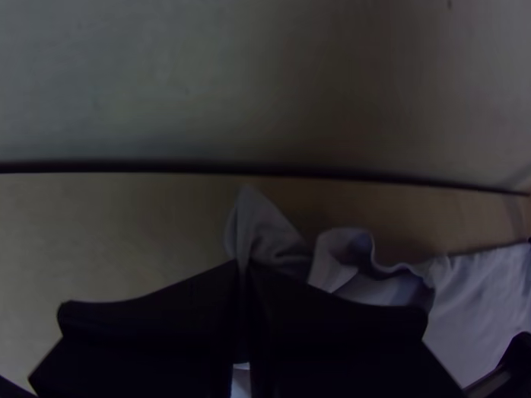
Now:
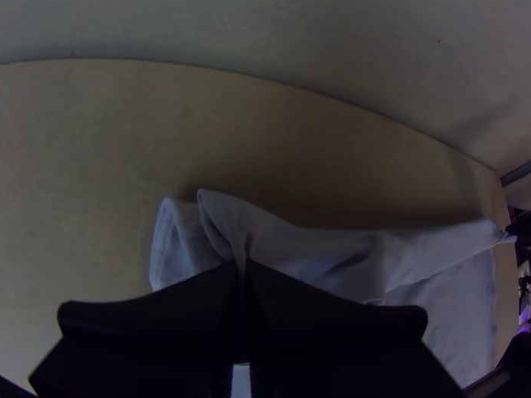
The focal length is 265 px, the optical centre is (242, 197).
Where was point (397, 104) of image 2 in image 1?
[460, 165]
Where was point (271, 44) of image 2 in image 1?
[282, 110]
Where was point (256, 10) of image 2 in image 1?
[243, 47]
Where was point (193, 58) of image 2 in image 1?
[143, 146]
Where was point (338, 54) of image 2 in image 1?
[400, 115]
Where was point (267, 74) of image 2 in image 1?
[276, 156]
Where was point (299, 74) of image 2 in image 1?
[331, 151]
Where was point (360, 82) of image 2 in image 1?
[421, 149]
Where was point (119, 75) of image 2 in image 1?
[28, 204]
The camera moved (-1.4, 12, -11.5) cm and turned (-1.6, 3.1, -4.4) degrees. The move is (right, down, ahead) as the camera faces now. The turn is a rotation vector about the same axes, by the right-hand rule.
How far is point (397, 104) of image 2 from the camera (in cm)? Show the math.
Same point in image 1: (460, 165)
Lens distortion: too large to triangulate
Depth by eye ≈ 33.6 cm
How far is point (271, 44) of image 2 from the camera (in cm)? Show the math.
Same point in image 1: (282, 110)
Lens distortion: too large to triangulate
Depth by eye ≈ 25.8 cm
